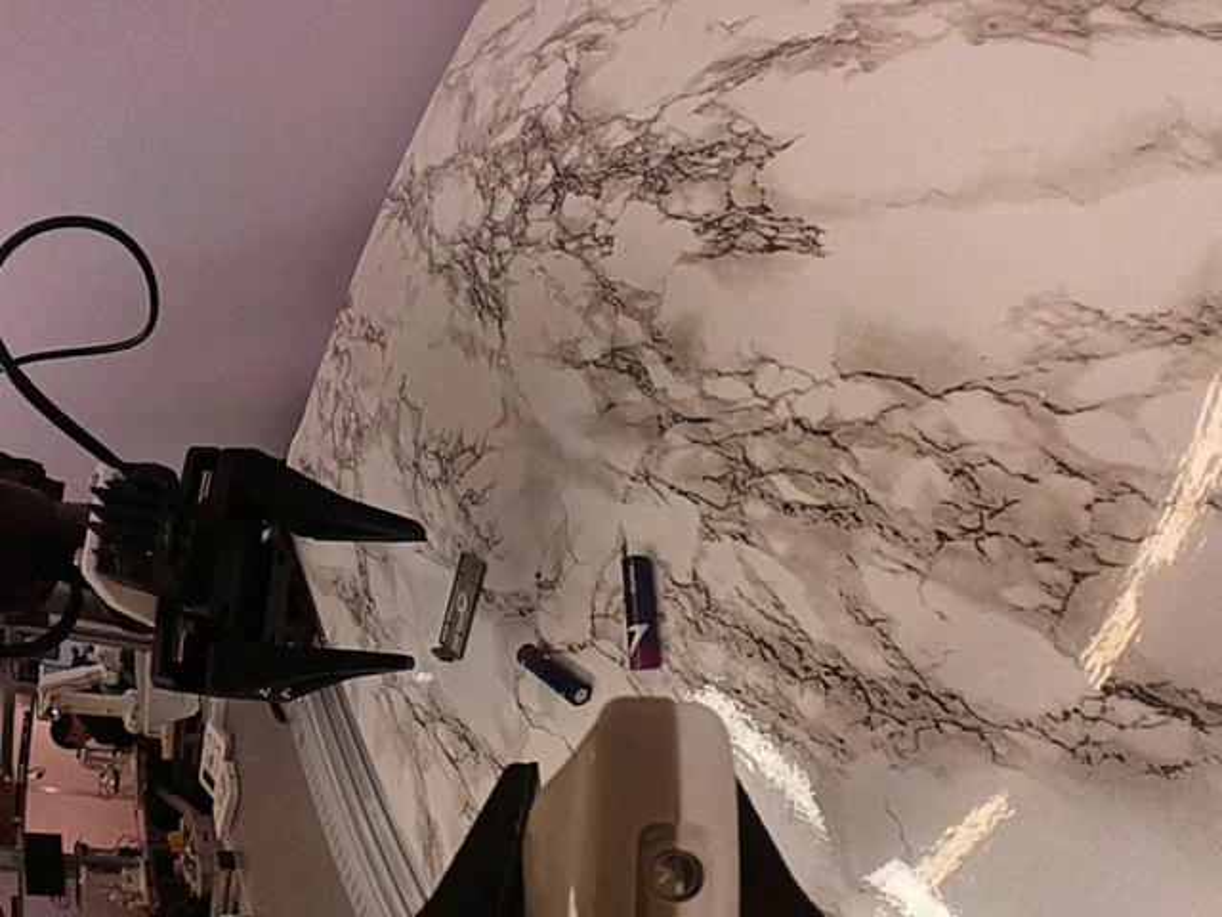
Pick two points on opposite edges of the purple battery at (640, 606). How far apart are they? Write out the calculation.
Physical size ≈ 4.4 cm
Edges: (636, 554), (645, 670)
Apparent size = √((645 − 636)² + (670 − 554)²) = 116 px
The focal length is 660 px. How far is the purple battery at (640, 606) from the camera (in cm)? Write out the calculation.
Depth = focal length × physical size / apparent size = 660 × 4.4 / 116 = 25.0 cm
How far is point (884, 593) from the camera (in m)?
0.175
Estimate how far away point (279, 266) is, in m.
0.648
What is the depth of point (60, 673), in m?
1.030
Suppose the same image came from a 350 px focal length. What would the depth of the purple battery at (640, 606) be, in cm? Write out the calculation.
Depth = focal length × physical size / apparent size = 350 × 4.4 / 116 = 13.3 cm
